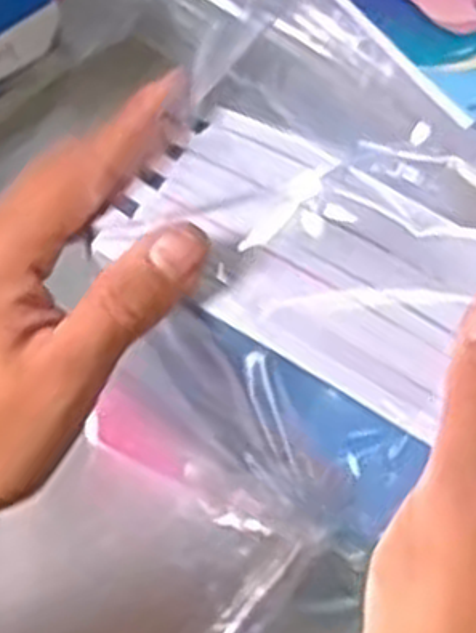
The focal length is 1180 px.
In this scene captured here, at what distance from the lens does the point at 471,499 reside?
30.1 centimetres

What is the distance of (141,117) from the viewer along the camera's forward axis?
33.2cm

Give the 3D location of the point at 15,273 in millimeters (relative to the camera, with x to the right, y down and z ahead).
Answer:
(-62, -12, 328)

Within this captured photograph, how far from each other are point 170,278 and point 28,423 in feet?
0.180

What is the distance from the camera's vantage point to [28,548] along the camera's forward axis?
511 mm

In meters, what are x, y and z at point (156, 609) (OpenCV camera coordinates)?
(-0.034, 0.118, 0.504)

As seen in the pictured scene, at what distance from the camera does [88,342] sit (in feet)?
1.044

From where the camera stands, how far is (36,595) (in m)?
0.506

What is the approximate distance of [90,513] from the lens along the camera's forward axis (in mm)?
519

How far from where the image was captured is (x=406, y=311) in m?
0.334

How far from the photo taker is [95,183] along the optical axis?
33.3cm

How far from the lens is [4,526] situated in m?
0.517

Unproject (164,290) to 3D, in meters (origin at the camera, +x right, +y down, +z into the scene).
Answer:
(-0.020, -0.007, 0.321)
